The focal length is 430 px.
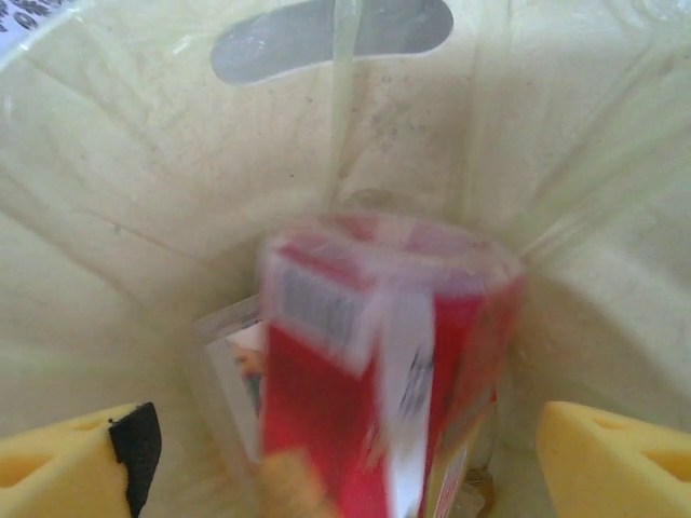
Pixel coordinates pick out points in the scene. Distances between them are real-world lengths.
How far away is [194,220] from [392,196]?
111 millimetres

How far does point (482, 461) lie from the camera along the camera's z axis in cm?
30.2

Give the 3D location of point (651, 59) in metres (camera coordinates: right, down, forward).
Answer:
(0.096, -0.064, 0.131)

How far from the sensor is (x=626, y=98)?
0.477 ft

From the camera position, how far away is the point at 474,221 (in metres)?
0.25

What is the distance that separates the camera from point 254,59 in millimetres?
156

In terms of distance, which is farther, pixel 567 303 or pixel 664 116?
pixel 567 303

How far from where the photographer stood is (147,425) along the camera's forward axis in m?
0.09

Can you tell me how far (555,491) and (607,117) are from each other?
133 mm

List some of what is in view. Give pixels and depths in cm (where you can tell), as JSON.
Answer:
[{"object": "bin", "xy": [130, 194], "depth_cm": 16.2}, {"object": "red-labelled plastic bottle", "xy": [378, 378]}]

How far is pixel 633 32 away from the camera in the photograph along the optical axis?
5.06 inches

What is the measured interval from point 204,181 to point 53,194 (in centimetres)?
5.9

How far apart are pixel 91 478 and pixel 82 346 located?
12.0cm

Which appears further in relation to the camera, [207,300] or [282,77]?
[207,300]

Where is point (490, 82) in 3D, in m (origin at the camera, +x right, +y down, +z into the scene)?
(0.058, -0.073, 0.169)

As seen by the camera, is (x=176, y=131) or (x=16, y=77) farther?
(x=176, y=131)

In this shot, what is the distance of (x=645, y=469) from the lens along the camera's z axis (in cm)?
6.3

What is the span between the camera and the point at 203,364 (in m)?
0.21
